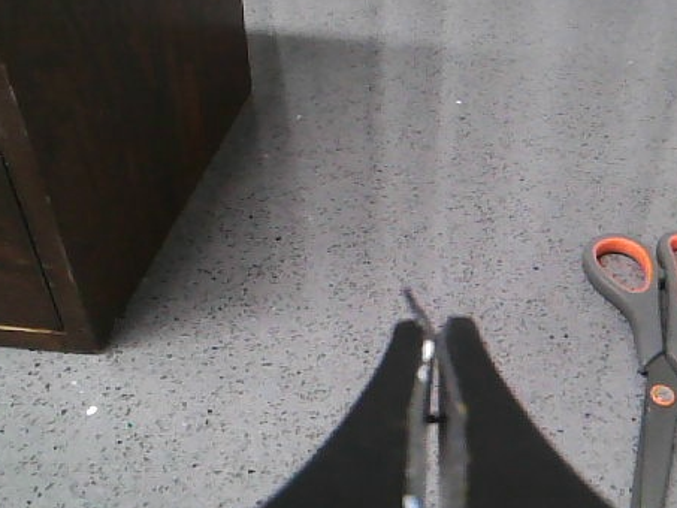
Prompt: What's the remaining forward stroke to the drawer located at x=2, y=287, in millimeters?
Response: About 189 millimeters.

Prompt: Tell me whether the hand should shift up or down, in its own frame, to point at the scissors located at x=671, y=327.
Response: The gripper should go down.

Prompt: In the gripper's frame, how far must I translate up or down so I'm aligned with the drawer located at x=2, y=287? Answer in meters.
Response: It's 0.090 meters down in the gripper's frame.

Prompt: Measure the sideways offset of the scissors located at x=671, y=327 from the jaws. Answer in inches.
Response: 4.6 inches to the right, approximately.

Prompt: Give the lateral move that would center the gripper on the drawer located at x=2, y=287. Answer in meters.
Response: My estimate is 0.190 meters to the left.

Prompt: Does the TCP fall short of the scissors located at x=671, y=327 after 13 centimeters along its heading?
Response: yes

